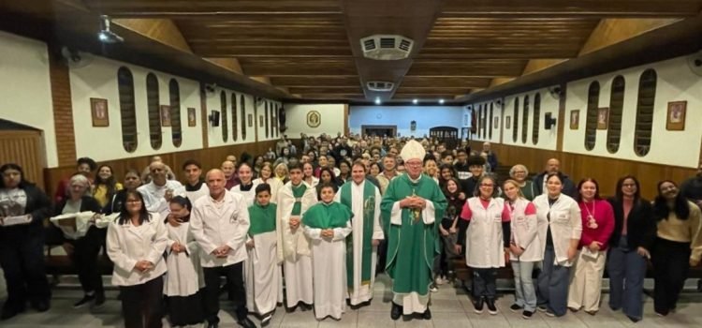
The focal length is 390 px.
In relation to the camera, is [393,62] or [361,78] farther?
[361,78]

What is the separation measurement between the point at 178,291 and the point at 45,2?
3.46 metres

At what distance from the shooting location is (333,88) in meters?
14.7

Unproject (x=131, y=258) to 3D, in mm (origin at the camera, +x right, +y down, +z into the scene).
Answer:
(-1707, 732, 3064)

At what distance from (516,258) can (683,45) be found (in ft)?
16.4

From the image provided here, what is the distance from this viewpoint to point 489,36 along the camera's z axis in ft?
21.9

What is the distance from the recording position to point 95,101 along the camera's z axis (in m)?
6.45

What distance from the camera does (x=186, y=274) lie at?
343 centimetres

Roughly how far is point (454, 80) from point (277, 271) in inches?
394

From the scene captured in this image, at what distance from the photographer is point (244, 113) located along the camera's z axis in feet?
46.2

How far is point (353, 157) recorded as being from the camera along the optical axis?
30.1ft

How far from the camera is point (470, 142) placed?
19.7 meters

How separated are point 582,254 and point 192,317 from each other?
3.74 meters

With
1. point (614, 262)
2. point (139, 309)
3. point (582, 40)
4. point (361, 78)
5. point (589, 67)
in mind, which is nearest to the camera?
point (139, 309)

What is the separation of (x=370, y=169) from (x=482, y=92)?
10.2m

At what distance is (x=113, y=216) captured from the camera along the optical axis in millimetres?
3689

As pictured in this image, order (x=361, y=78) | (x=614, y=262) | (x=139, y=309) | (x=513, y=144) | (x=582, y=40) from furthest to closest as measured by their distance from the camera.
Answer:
(x=513, y=144)
(x=361, y=78)
(x=582, y=40)
(x=614, y=262)
(x=139, y=309)

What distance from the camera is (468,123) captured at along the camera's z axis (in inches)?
829

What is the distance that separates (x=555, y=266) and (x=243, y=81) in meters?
9.57

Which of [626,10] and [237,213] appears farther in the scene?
[626,10]

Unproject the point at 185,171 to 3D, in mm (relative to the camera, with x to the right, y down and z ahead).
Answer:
(-1662, 71, 3963)

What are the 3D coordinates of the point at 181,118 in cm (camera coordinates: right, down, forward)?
(-403, -108, 934)

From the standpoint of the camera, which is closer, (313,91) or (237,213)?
(237,213)
